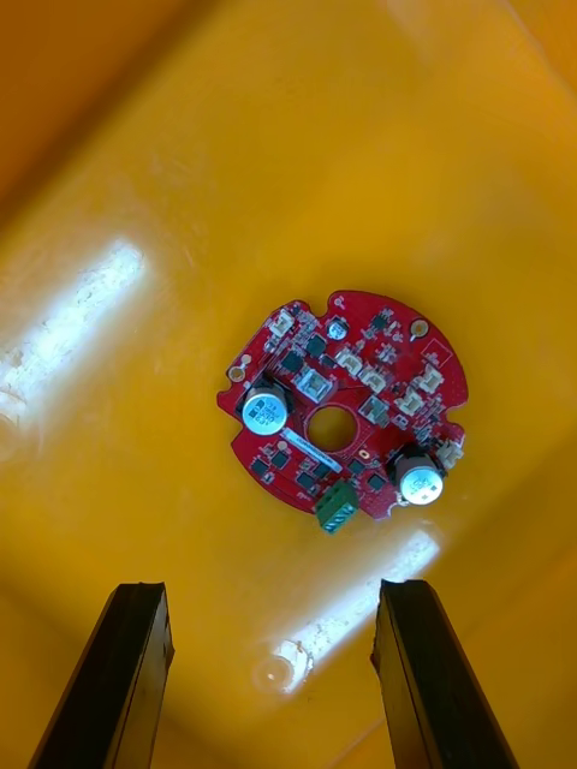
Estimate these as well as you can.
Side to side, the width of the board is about 3.6 inches.
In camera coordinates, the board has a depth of 7.1 inches.
